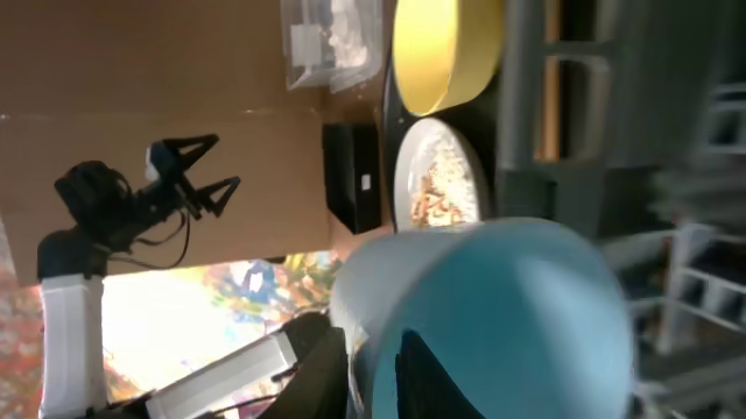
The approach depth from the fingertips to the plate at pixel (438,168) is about 299mm.
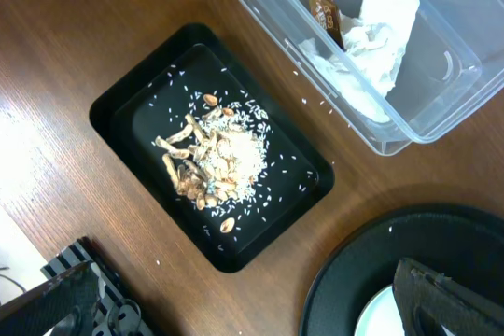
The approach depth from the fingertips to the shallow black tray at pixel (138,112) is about 327mm.
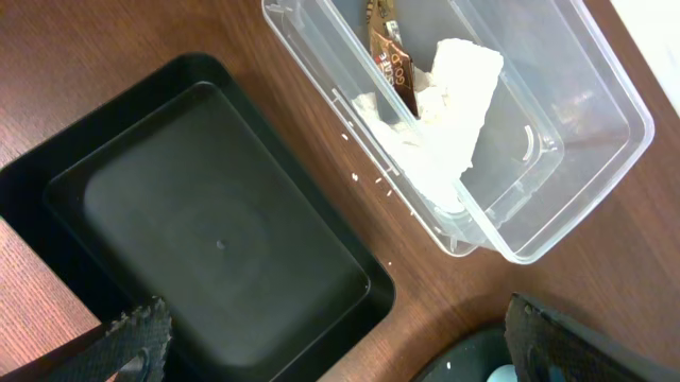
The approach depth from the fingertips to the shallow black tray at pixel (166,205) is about 191mm.
